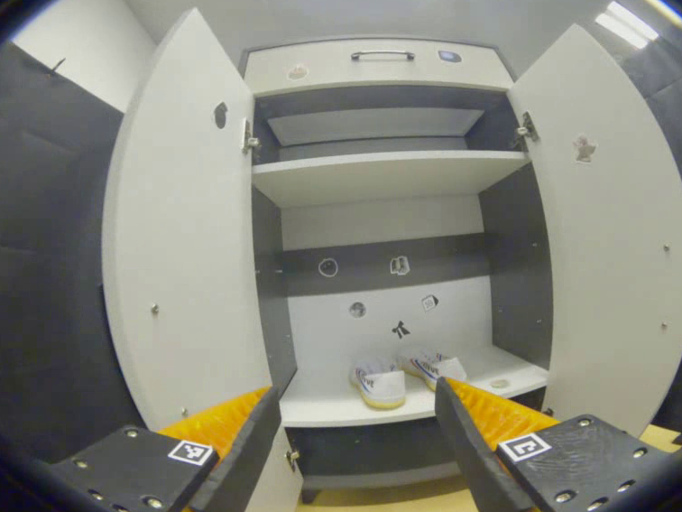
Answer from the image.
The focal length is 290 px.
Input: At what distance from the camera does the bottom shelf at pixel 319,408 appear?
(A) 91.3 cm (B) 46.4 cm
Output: (B)
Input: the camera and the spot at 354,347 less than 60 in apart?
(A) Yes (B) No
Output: (A)
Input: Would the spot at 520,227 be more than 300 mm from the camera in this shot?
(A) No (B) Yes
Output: (B)
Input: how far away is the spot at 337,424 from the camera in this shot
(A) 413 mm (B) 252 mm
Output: (A)
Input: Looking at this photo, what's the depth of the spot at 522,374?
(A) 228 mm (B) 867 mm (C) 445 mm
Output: (C)
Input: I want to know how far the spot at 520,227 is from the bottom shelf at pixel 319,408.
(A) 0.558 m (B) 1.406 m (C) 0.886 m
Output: (A)
